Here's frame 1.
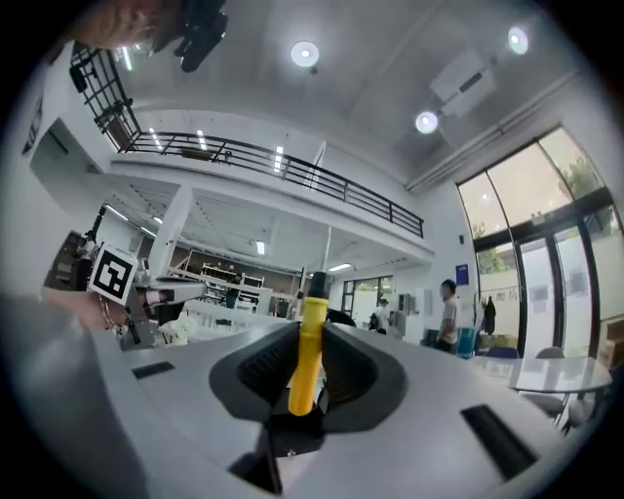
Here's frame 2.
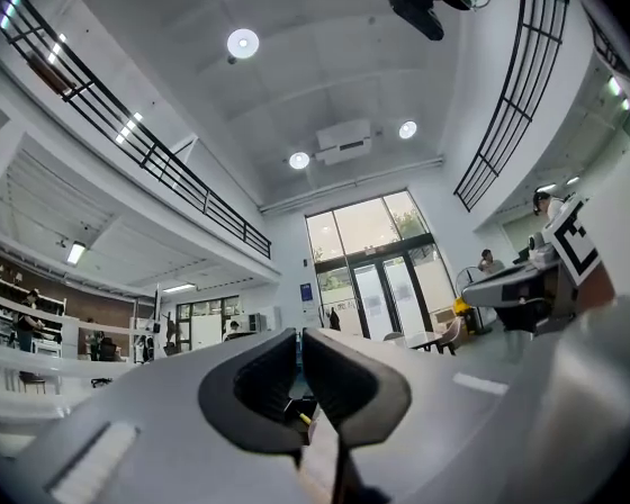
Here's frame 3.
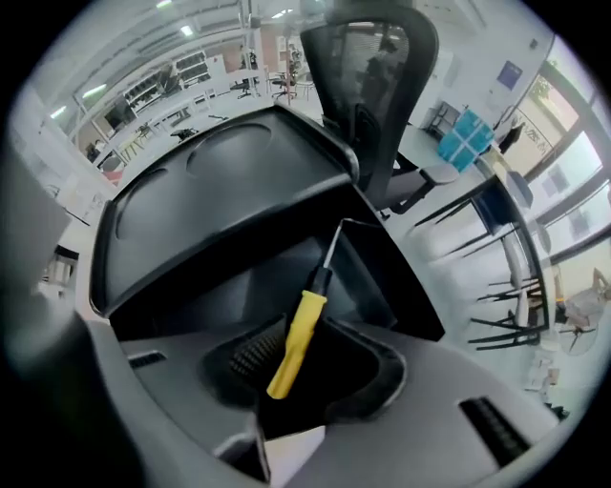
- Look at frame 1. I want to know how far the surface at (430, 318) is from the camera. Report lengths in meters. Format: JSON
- {"answer_m": 2.97}
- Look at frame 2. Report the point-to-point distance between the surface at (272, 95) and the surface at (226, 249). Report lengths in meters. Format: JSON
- {"answer_m": 3.89}
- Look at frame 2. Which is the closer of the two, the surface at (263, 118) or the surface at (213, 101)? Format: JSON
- {"answer": "surface at (213, 101)"}
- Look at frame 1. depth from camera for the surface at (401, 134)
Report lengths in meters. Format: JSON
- {"answer_m": 3.34}
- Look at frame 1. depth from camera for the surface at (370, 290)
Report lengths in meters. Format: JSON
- {"answer_m": 5.71}
